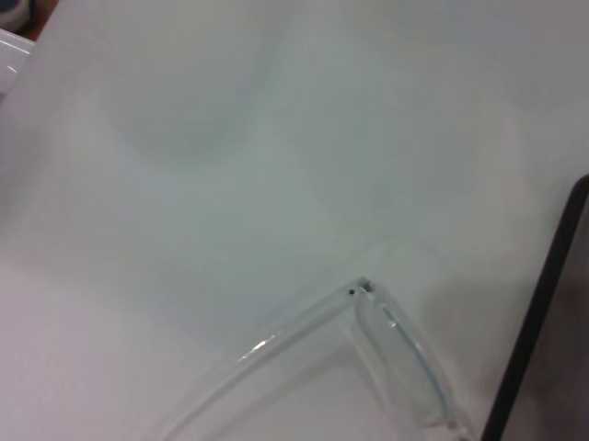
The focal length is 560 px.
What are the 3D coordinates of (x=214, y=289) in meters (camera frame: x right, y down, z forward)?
(-0.042, 0.033, 0.270)

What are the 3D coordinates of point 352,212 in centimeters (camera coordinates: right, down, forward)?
(2.6, -0.5, 28.0)

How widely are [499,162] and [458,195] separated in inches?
1.10

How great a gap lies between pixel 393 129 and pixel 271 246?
3.42 inches

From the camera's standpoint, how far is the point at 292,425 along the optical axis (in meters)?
0.263

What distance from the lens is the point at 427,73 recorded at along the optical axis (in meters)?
0.289

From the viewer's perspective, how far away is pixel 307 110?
11.24 inches

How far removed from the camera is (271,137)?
0.928 feet

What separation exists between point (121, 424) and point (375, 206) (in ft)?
0.518

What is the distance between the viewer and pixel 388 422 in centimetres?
26.8

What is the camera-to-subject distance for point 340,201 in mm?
281

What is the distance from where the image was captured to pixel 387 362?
10.65 inches

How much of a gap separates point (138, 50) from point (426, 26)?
0.487 ft

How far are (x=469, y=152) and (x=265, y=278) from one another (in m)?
0.123

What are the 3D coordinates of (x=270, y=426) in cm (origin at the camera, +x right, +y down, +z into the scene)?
(-1.4, 9.6, 26.1)

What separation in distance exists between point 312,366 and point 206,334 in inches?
2.08

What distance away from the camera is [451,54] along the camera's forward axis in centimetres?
29.1

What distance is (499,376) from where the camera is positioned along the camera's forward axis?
27.6 cm
